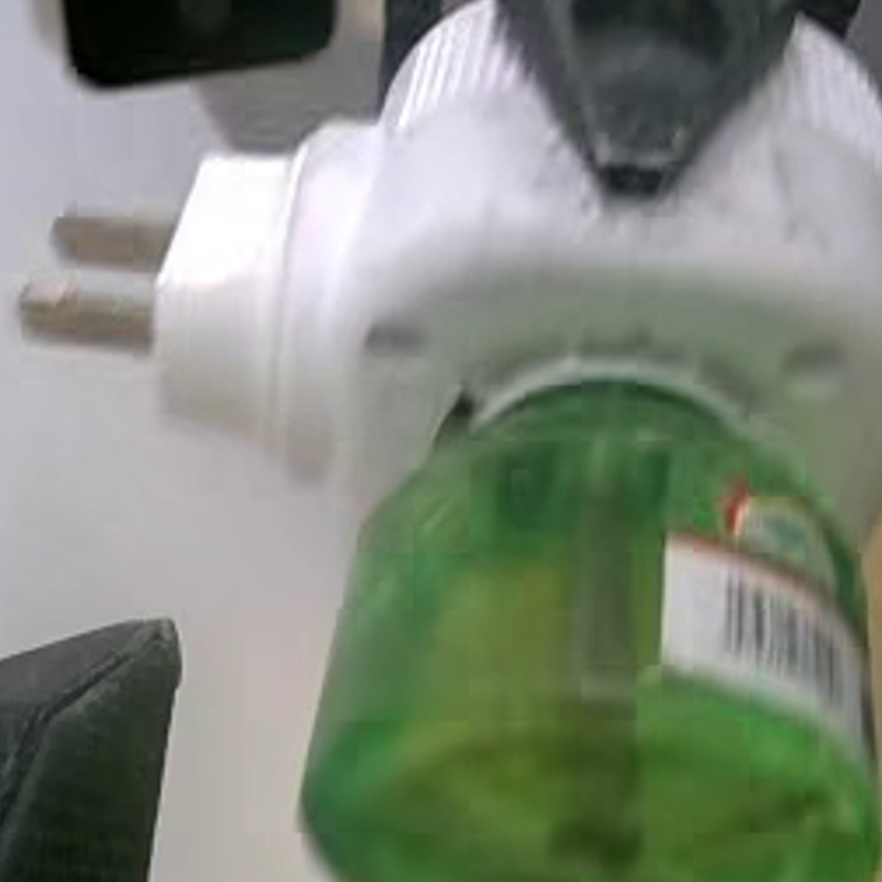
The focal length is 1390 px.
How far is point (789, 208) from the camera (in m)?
0.11
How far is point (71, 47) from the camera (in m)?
0.18
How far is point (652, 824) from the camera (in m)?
0.10
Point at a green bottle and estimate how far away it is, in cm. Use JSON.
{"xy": [596, 736], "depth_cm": 9.0}
